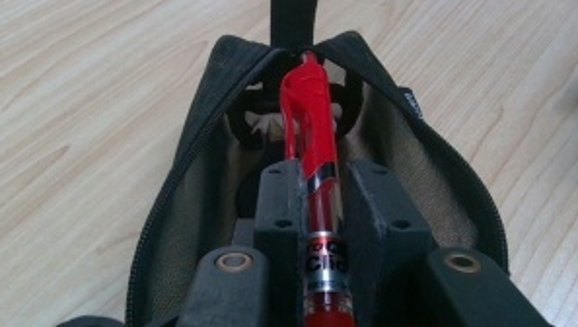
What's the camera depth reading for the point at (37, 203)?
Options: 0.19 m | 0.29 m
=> 0.19 m
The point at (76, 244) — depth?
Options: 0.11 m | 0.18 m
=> 0.18 m
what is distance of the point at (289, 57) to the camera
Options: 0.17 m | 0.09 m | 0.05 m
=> 0.17 m
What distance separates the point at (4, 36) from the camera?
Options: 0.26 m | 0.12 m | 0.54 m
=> 0.26 m
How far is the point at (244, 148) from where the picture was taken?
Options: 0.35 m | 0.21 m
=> 0.21 m
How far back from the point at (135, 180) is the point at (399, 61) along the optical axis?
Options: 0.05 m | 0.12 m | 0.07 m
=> 0.05 m
